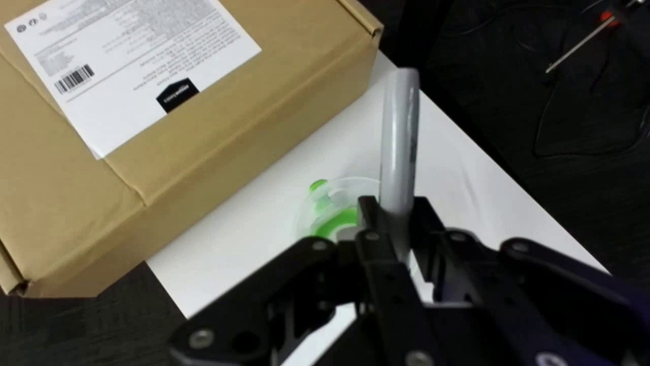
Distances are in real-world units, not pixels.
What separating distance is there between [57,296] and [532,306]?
0.936ft

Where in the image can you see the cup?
(333, 218)

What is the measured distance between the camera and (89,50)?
0.899 feet

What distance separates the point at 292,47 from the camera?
28.0 cm

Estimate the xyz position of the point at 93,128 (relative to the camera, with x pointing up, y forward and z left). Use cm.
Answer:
(3.8, 25.6, 16.1)

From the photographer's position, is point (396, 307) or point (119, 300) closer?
point (396, 307)

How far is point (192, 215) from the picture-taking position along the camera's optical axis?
0.975 feet

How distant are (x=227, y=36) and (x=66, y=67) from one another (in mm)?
117

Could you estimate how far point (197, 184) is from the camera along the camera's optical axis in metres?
0.26

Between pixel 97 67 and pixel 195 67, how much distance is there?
0.07 m

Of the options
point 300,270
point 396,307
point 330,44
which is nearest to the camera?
point 396,307

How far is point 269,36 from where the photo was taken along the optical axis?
0.924 feet

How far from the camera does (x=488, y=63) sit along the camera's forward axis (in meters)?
1.12

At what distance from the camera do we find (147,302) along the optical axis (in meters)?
0.91

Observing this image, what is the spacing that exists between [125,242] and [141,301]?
0.77m

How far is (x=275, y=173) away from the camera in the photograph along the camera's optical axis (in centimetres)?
34.0

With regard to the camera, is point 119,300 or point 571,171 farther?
point 571,171

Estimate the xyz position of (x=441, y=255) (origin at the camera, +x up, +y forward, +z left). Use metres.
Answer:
(-0.024, 0.126, -0.039)
